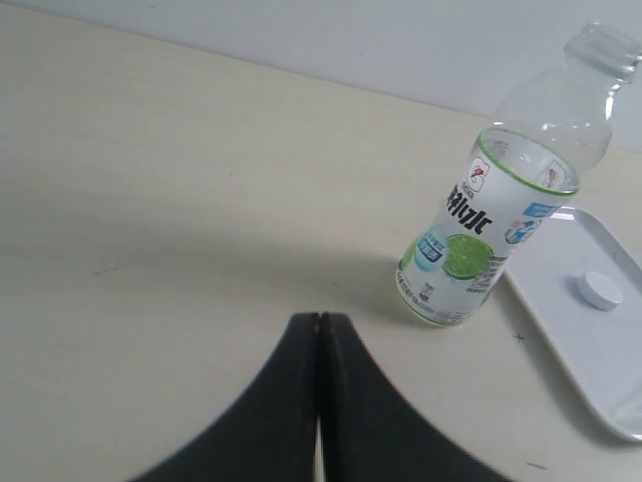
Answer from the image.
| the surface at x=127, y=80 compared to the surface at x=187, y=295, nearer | The surface at x=187, y=295 |
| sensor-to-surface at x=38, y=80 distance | 45 cm |
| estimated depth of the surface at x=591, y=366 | 40 cm |
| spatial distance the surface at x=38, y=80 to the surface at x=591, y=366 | 53 cm |
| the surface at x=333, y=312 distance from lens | 37 cm |
